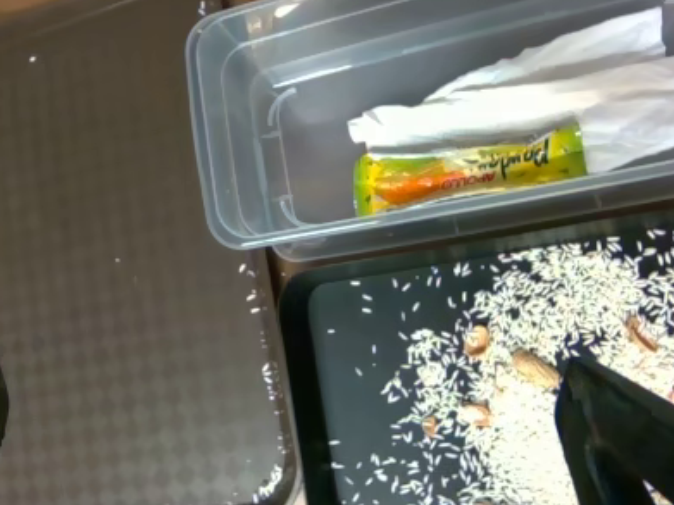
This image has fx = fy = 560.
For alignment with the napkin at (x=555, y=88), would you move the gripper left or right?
right
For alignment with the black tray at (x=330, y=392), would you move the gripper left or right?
right
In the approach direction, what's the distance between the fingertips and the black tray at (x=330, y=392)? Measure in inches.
8.2
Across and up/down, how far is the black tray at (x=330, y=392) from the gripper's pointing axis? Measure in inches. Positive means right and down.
(1.4, 7.6)
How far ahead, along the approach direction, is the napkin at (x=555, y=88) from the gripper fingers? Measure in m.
0.257
